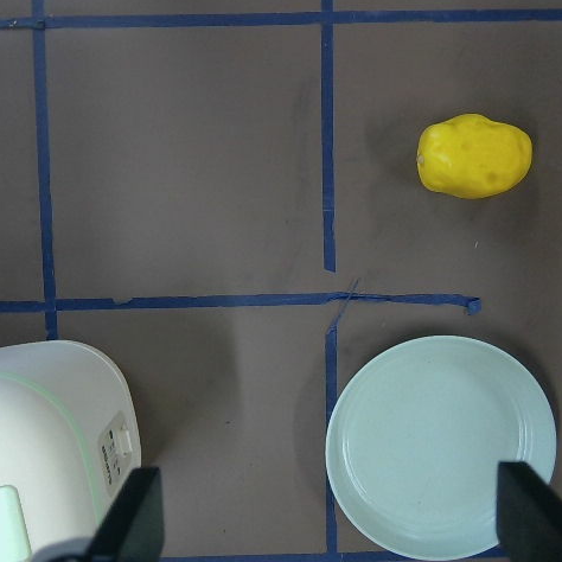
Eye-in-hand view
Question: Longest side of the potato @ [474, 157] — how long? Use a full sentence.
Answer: The longest measurement of the potato @ [474, 157] is around 9.2 cm.

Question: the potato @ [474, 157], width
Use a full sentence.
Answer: For the potato @ [474, 157], the width is 6.5 cm.

